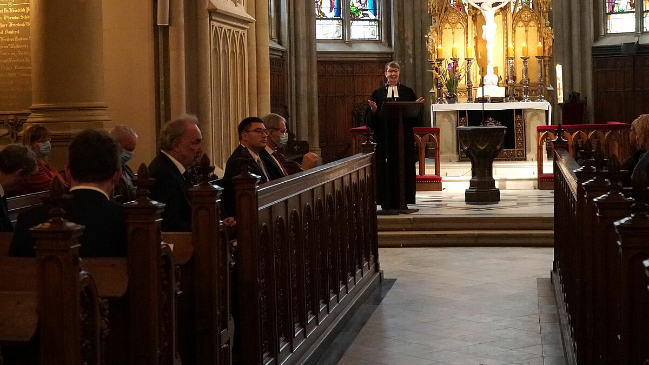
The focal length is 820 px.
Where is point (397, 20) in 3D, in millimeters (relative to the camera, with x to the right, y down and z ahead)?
(1399, -3121, 15805)

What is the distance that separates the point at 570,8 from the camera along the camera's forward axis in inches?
611

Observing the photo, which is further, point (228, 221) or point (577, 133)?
point (577, 133)

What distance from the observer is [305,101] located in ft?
46.8

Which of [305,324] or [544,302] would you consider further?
[544,302]

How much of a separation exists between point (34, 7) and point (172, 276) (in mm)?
3907

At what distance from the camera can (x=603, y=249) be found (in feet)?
8.80

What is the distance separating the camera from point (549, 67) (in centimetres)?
1548

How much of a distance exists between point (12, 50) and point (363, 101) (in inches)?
365

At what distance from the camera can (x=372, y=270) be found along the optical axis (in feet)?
19.6

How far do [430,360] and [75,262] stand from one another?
98.9 inches

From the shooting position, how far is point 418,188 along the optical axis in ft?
33.9

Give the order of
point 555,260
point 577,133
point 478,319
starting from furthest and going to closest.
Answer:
point 577,133, point 555,260, point 478,319

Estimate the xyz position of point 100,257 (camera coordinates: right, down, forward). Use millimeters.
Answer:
(-654, 219, 2396)

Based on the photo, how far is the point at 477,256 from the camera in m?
7.06

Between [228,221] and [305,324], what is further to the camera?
[305,324]

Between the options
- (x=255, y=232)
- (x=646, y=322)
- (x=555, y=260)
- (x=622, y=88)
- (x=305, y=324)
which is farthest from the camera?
(x=622, y=88)

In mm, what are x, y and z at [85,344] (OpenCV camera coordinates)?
(-575, 390, 1974)

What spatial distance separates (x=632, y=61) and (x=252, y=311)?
13946mm

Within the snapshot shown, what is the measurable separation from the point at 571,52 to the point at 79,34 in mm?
11805

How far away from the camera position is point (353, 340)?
4.51m

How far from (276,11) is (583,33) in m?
5.86

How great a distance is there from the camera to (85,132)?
8.42 ft
